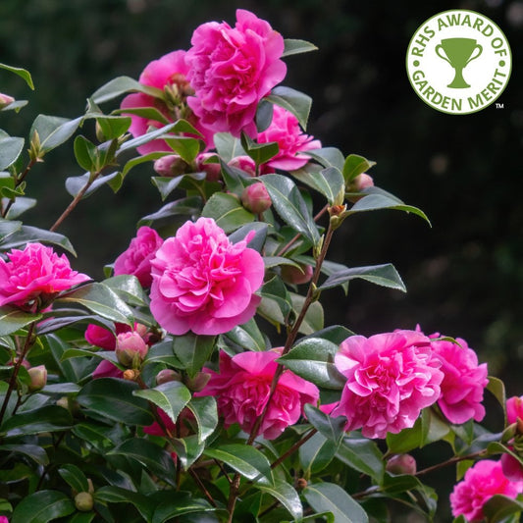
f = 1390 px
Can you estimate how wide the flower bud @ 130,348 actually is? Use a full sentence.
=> To grasp the flower bud @ 130,348, the gripper must open about 2.4cm.
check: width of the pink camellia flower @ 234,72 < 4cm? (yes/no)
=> no
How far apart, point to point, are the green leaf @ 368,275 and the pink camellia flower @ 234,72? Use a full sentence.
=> The direct distance between the green leaf @ 368,275 and the pink camellia flower @ 234,72 works out to 22.2cm.
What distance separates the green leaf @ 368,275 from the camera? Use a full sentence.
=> By my estimate, the green leaf @ 368,275 is 107.5cm from the camera.
